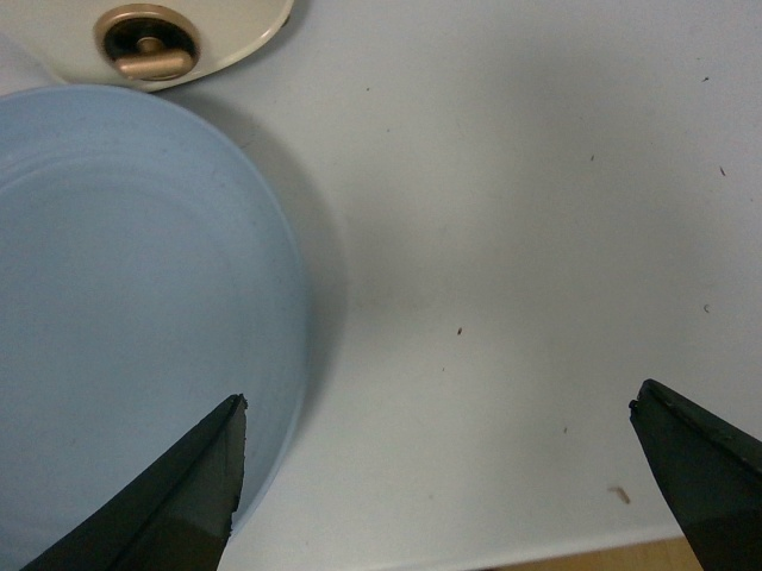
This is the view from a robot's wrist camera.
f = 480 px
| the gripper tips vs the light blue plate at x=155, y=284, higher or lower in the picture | lower |
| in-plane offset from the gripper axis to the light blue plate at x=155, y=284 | left by 11.8cm, then down by 4.2cm |
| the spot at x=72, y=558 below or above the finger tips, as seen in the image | below |
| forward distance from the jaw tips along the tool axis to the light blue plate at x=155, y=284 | 12.3cm |
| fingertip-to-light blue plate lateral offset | left by 11.8cm |
